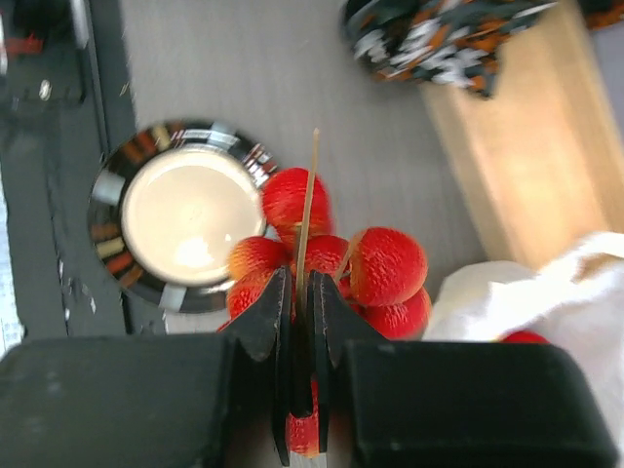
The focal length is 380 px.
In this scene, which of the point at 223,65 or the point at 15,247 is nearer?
the point at 15,247

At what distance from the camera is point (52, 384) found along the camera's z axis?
0.104 feet

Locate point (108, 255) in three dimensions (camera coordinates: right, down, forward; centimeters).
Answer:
(-22.5, 2.5, 41.6)

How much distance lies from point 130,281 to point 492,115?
1.745 ft

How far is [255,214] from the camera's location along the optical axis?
0.461 m

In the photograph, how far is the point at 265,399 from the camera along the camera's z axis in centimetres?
6.2

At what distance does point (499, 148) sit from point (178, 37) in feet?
1.508

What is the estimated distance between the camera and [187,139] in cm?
44.7

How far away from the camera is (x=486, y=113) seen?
550mm

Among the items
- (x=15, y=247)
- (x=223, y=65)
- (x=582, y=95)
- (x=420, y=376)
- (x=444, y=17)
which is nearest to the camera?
(x=420, y=376)

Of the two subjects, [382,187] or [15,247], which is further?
[382,187]

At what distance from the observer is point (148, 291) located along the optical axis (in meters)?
0.424

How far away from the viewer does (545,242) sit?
566 millimetres

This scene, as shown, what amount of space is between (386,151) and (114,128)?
1.112ft

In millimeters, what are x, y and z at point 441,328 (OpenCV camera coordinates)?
(135, 100, 404)

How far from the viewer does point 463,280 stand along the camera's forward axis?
462 millimetres

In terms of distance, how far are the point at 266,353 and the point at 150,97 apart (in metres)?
0.463
